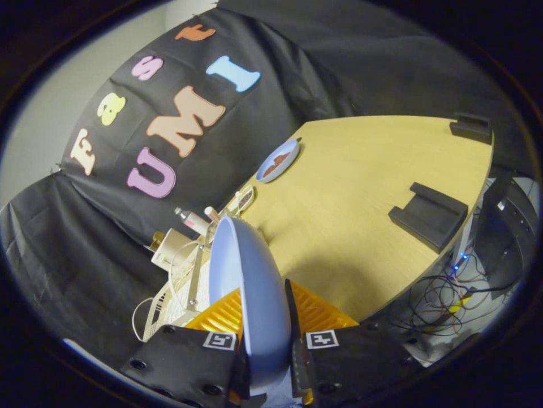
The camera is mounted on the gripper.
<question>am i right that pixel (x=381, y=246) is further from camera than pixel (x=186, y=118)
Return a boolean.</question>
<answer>False</answer>
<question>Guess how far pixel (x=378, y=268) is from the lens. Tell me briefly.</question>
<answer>Pixel (x=378, y=268) sits 178 millimetres from the camera.</answer>
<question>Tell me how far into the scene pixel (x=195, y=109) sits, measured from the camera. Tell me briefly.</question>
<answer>The camera is separated from pixel (x=195, y=109) by 800 millimetres.</answer>
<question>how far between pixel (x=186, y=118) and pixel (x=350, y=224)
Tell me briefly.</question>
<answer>Measured point to point, pixel (x=186, y=118) and pixel (x=350, y=224) are 978 millimetres apart.</answer>
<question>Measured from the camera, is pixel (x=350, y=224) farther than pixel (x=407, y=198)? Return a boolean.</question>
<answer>True</answer>
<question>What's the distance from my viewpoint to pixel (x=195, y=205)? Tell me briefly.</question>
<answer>From the lens, pixel (x=195, y=205) is about 1070 millimetres away.</answer>
